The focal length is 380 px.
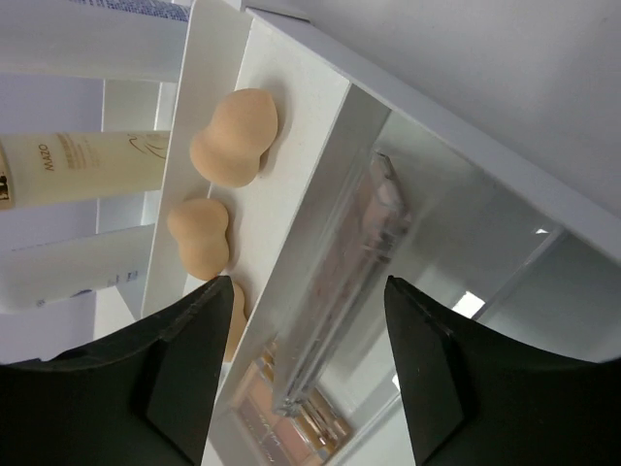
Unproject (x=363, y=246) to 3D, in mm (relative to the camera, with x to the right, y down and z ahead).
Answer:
(25, 6, 170)

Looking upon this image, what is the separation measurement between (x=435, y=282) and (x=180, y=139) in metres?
0.16

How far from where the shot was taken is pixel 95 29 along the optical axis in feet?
0.61

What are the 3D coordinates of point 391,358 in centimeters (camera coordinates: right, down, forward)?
(4.0, 6.1, 18.3)

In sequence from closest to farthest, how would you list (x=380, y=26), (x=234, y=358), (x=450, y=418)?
(x=450, y=418) < (x=380, y=26) < (x=234, y=358)

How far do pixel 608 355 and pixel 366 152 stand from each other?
11.1 centimetres

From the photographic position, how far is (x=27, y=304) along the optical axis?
25.8 centimetres

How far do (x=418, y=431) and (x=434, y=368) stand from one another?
26 mm

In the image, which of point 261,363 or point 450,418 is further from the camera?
point 261,363

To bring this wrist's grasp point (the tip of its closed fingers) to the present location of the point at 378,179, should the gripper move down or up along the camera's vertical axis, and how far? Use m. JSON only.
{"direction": "up", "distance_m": 0.043}

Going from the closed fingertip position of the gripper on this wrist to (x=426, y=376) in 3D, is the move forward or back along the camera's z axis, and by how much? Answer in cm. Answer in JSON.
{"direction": "back", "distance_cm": 5.1}

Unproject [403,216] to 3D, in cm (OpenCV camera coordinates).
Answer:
(4.0, -0.6, 15.8)

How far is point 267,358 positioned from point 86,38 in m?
0.20

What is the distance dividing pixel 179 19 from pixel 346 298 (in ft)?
0.58

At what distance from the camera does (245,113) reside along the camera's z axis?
0.19 m

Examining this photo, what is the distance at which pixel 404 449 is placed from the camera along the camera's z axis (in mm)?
188

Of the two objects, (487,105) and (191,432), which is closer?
(191,432)

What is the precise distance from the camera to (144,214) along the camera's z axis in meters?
0.36

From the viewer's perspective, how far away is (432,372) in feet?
0.30

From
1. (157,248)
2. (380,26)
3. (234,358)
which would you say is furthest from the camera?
(157,248)

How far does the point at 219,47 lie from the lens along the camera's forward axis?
8.00 inches

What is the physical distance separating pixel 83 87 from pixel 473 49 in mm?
398

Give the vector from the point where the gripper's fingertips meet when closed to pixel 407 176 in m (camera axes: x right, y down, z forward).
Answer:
(0.041, -0.043, 0.008)

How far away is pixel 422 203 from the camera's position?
156mm

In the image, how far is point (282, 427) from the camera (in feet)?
0.74

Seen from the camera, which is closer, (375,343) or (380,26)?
(380,26)

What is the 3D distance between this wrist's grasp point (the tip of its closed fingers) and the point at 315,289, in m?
0.05
